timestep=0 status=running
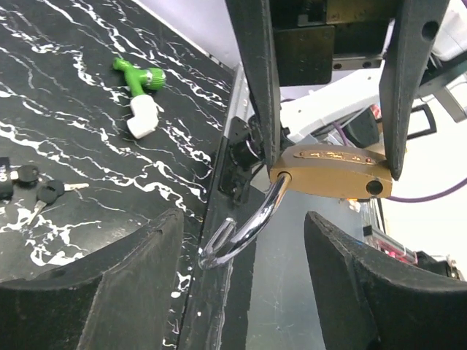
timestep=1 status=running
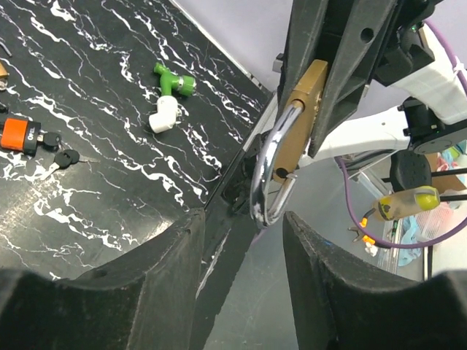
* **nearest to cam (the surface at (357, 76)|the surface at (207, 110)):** the surface at (357, 76)
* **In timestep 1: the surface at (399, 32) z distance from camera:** 28.9 cm
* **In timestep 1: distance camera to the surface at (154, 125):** 57.6 cm
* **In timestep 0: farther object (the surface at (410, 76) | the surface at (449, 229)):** the surface at (449, 229)
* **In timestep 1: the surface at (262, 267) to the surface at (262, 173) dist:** 51.9 cm
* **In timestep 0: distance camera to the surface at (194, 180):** 57.7 cm
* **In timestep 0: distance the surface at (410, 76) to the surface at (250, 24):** 8.9 cm
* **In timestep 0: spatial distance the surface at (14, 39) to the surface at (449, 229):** 255.4 cm
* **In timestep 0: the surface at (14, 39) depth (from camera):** 46.9 cm
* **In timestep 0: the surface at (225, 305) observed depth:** 51.0 cm
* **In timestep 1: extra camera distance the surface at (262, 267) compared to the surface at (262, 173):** 48.1 cm
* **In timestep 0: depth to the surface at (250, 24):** 16.7 cm
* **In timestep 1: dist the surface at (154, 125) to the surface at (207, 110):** 15.0 cm
